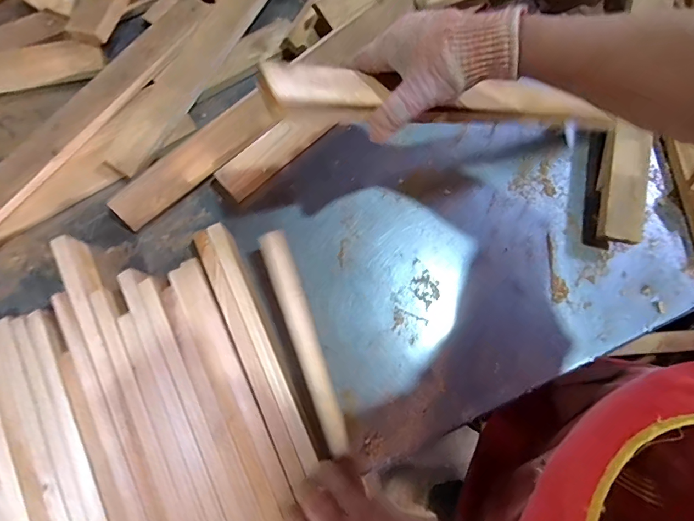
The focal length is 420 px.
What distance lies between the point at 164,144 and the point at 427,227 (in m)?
0.39

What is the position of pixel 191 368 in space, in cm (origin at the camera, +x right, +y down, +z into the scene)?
(-18.4, 12.8, 49.4)

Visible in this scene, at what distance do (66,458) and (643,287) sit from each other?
30.15 inches

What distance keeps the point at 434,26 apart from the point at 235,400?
43.8 centimetres

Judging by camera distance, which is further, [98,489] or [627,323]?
[627,323]

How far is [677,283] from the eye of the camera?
58.7 centimetres

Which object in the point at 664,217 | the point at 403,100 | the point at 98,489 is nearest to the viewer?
the point at 403,100

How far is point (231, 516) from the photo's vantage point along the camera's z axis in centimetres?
46.3

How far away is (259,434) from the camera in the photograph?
480mm

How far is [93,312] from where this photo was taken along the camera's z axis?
511 mm

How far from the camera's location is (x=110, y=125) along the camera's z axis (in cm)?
58.1

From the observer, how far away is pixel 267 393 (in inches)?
19.28

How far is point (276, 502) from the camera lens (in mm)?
465

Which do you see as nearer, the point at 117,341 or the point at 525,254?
the point at 117,341

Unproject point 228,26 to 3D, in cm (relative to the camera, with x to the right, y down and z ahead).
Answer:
(-18.0, -35.4, 63.1)

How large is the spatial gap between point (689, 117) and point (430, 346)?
357 millimetres

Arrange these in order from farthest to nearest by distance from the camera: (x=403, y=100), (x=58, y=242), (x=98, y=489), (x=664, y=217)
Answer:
(x=664, y=217) → (x=58, y=242) → (x=98, y=489) → (x=403, y=100)

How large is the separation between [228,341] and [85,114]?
373mm

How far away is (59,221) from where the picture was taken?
1.921 feet

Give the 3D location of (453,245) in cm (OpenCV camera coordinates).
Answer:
(15.2, -2.1, 59.2)

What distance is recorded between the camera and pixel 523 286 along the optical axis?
57.6cm

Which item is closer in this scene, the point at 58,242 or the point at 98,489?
the point at 98,489

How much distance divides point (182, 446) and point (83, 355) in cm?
16.2
